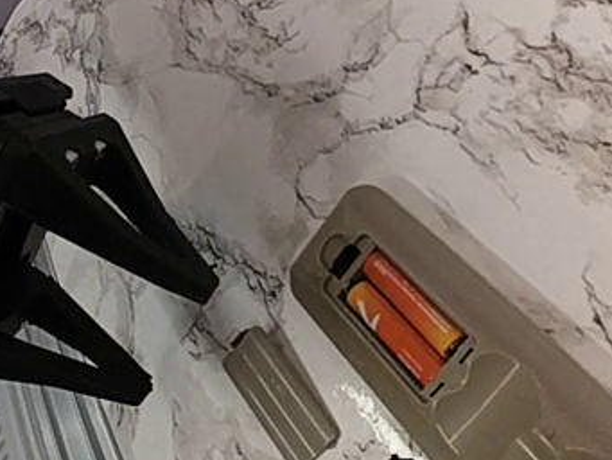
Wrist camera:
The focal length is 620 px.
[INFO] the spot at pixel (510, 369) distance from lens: 15.9 cm.
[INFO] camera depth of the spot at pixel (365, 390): 20.9 cm.
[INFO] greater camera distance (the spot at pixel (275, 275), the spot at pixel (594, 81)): The spot at pixel (275, 275).
